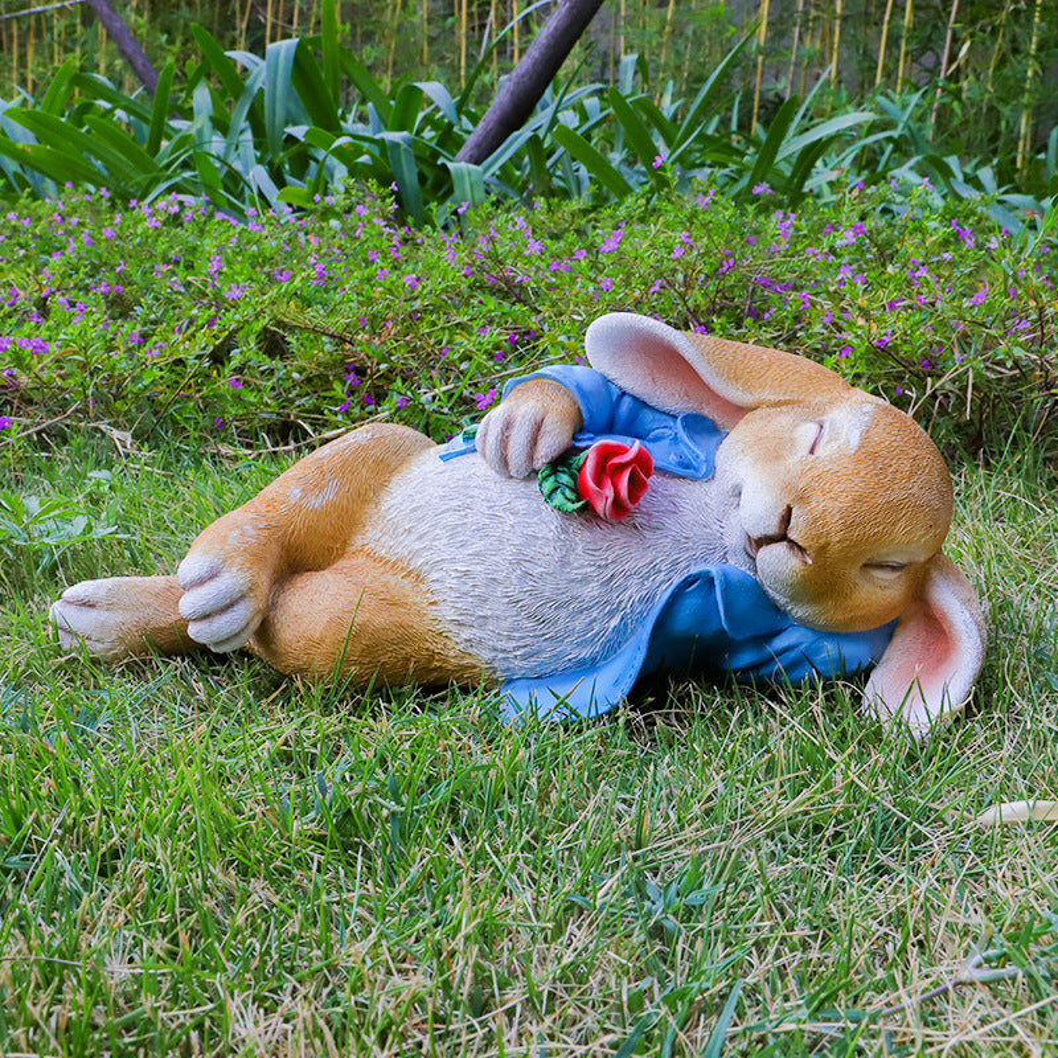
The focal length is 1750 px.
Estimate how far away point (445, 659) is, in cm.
62.5
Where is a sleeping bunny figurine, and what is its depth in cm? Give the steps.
Position in the image: (593, 591)
Opposite edges: (50, 611), (950, 519)
Apparent span = √((950 - 50)² + (611 - 519)²) = 905 px
True span ≈ 32.0 cm
Distance = focal length · true span / apparent span = 1750 · 32.0 / 905 = 61.9 cm
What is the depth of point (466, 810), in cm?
56.8
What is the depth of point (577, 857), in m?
0.550
